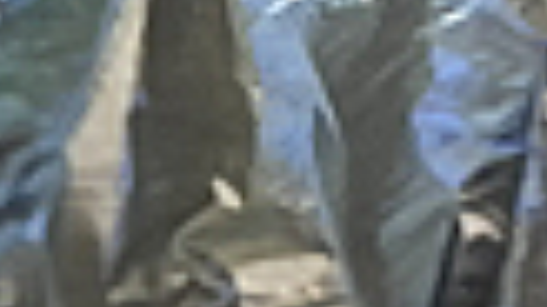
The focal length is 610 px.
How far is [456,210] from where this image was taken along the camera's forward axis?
0.419ft

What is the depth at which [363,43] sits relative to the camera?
14.3cm

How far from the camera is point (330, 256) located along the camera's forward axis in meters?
0.123

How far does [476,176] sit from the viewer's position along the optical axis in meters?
0.129

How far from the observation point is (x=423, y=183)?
0.130m

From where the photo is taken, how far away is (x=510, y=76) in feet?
0.446

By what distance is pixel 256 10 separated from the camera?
0.141 m

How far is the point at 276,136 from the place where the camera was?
13.1cm

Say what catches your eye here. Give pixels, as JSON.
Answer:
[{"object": "bag", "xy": [230, 136]}]
